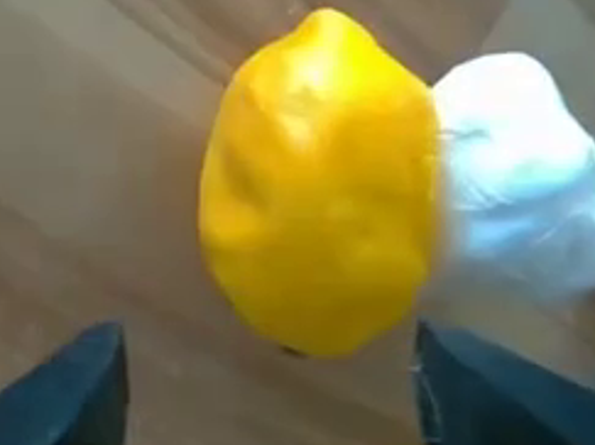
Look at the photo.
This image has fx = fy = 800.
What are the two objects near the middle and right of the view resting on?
a brown wood-look surface
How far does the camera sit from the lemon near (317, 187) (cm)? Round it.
16
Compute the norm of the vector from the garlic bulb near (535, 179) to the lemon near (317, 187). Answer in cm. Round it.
5
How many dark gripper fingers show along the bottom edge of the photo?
two
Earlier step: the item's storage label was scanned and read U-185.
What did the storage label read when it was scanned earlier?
The storage label read U-185.
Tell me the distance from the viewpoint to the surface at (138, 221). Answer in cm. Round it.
19
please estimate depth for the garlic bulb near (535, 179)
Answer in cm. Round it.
18
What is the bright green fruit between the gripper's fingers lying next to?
The fruit is yellow, not green, and it lies next to a whitish, rounded object.
